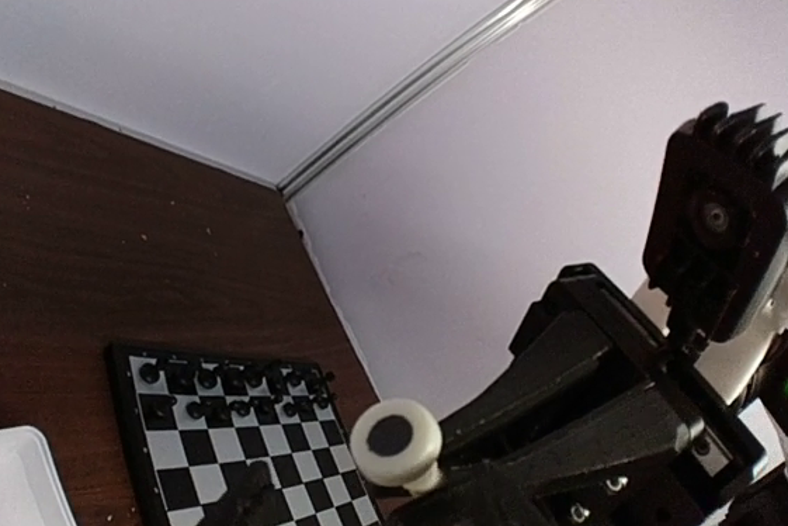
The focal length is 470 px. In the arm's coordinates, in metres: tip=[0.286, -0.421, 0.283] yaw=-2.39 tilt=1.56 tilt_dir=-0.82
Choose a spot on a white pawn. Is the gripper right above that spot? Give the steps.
White pawn: at (396, 436)
Spot straight below the gripper: (376, 485)
Gap right in the picture: about -0.004 m
Gap up in the picture: about 0.008 m
Picture right, in the arm's axes = (cos(yaw), sin(yaw)) = (cos(-2.39), sin(-2.39)) = (-0.731, -0.683)
Picture up, in the arm's axes = (-sin(yaw), cos(yaw)) = (0.683, -0.731)
Move = gap right * picture right + gap up * picture up = -0.004 * (-0.731, -0.683) + 0.008 * (0.683, -0.731) = (0.008, -0.003) m
Goal = tip + move = (0.286, -0.421) + (0.008, -0.003) = (0.294, -0.424) m
Length of the move = sqrt(0.008^2 + (-0.003)^2) = 0.009 m
Lined up (within 0.02 m)? 0.009 < 0.02, so yes
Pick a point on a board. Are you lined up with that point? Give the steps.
Board: at (184, 457)
Spot straight below the gripper: (376, 485)
Gap right in the picture: about 0.059 m (measured in the arm's xy plane; from this camera angle, the point appears left of the landing spot)
Gap up in the picture: about 0.161 m
Picture right, in the arm's axes = (cos(yaw), sin(yaw)) = (cos(-2.39), sin(-2.39)) = (-0.731, -0.683)
Picture up, in the arm's axes = (-sin(yaw), cos(yaw)) = (0.683, -0.731)
Move = gap right * picture right + gap up * picture up = 0.059 * (-0.731, -0.683) + 0.161 * (0.683, -0.731) = (0.067, -0.158) m
Goal = tip + move = (0.286, -0.421) + (0.067, -0.158) = (0.353, -0.579) m
Length of the move = sqrt(0.067^2 + (-0.158)^2) = 0.172 m
Lined up (within 0.02 m)? 0.172 >= 0.02, so no
